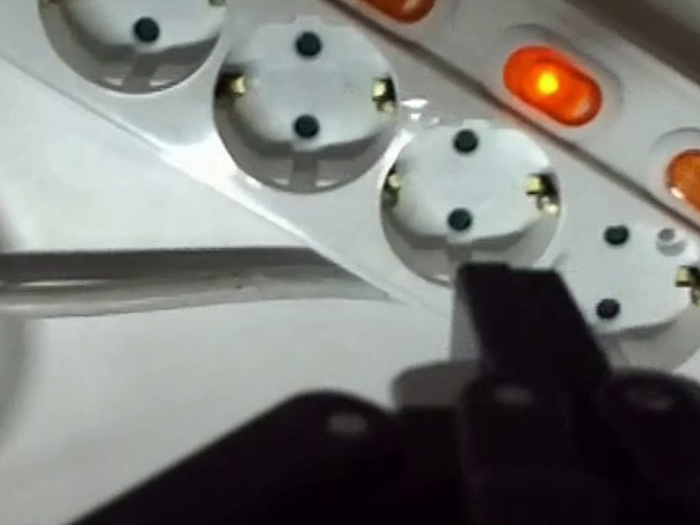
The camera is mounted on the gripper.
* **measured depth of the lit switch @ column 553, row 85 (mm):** 252
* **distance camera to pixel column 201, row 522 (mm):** 105
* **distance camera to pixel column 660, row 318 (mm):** 281
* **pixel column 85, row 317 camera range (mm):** 298
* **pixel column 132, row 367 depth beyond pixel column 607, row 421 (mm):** 193
